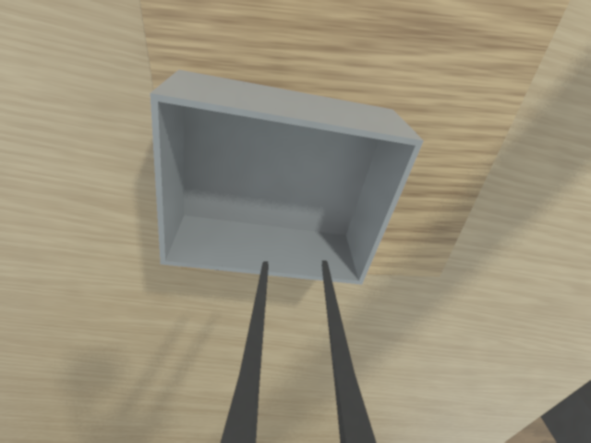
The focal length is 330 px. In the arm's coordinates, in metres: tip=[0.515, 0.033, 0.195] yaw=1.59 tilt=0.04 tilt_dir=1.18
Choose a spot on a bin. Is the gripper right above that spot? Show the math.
Bin: at (273, 177)
Where the gripper would land: (288, 168)
Error right in the picture: about -0.011 m
Error up in the picture: about -0.008 m
Picture right, in the arm's axes = (cos(yaw), sin(yaw)) = (cos(1.59), sin(1.59)) = (-0.019, 1.000)
Picture up, in the arm's axes = (-sin(yaw), cos(yaw)) = (-1.000, -0.019)
Move = error right * picture right + error up * picture up = -0.011 * (-0.019, 1.000) + (-0.008) * (-1.000, -0.019) = (0.008, -0.011) m
Goal = tip + move = (0.515, 0.033) + (0.008, -0.011) = (0.523, 0.022) m
Distance to move = sqrt(0.008^2 + (-0.011)^2) = 0.014 m
Lined up (within 0.02 m)? 0.014 < 0.02, so yes
